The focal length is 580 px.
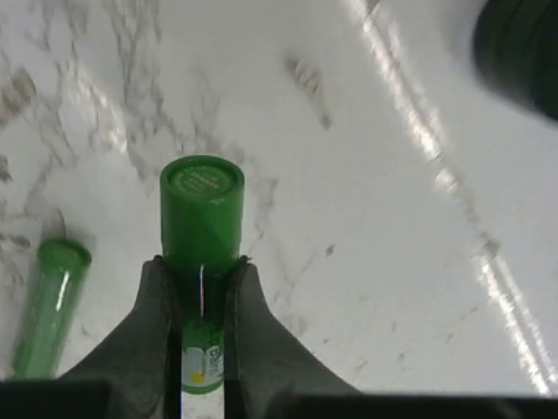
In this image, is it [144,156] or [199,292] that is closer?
[199,292]

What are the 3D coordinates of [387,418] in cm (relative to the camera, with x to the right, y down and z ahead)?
(0.6, 1.2, 3.4)

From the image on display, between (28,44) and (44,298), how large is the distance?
85mm

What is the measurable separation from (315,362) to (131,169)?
128 millimetres

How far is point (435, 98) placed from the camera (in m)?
0.20

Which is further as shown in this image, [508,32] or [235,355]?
[508,32]

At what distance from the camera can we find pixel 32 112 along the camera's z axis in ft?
0.60

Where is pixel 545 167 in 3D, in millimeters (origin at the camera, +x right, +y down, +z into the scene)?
(97, -15, 221)

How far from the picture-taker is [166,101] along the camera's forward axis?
0.616ft

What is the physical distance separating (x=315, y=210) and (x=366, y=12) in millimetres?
70

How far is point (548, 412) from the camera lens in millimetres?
35

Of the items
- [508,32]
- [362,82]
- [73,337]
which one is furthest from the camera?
[73,337]

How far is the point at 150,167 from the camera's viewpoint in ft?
0.64

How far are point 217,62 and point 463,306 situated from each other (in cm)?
14.1

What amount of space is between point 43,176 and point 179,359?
130 millimetres

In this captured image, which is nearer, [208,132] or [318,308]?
[208,132]

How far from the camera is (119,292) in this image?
215mm

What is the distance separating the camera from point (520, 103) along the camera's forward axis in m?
0.18

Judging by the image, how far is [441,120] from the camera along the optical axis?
0.677 ft

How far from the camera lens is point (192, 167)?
0.413 ft

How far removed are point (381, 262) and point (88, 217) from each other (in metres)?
0.11

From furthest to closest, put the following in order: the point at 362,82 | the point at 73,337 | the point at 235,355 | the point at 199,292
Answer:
1. the point at 73,337
2. the point at 362,82
3. the point at 199,292
4. the point at 235,355

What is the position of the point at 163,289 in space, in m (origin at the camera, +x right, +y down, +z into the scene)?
(-0.024, 0.017, 0.118)
